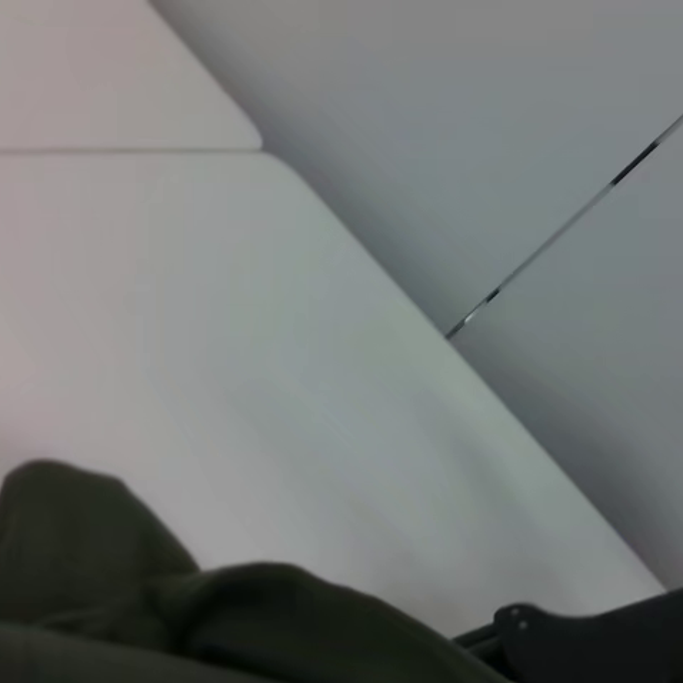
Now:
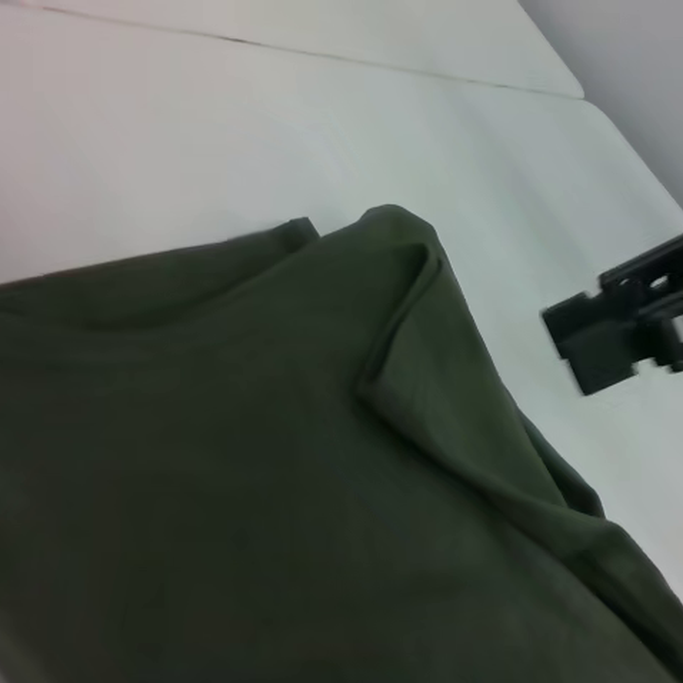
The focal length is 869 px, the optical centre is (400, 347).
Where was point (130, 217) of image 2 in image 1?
out of view
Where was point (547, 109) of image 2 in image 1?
[200, 173]
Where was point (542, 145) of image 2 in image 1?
[186, 232]
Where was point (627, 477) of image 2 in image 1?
out of view
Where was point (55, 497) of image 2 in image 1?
out of view
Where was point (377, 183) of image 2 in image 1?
out of view
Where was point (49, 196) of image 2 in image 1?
out of view
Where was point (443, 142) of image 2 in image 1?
out of view
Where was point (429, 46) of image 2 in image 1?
out of view
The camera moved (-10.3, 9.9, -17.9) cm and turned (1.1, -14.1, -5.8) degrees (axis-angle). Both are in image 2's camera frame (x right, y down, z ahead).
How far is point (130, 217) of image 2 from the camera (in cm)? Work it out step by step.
In image 1: out of view, so can't triangulate
Estimated depth ≈ 35.4 cm
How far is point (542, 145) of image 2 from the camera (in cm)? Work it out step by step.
In image 1: (186, 232)
Lens distortion: small
Corrected for the turn = (186, 232) rotated by (-1.1, 14.1, 5.8) degrees = (415, 242)
Disparity in x = 415 − 542 = -127 px
Pixels from centre = 415 − 400 = 15 px
Depth = (focal length × move right − pixels from centre × move ahead) ÷ disparity = (869 × (-10.3) − 15 × (-17.9)) ÷ (-127) = (-8950.7 − (-268.5)) ÷ (-127) = -8682.2 ÷ (-127) = 68.4 cm
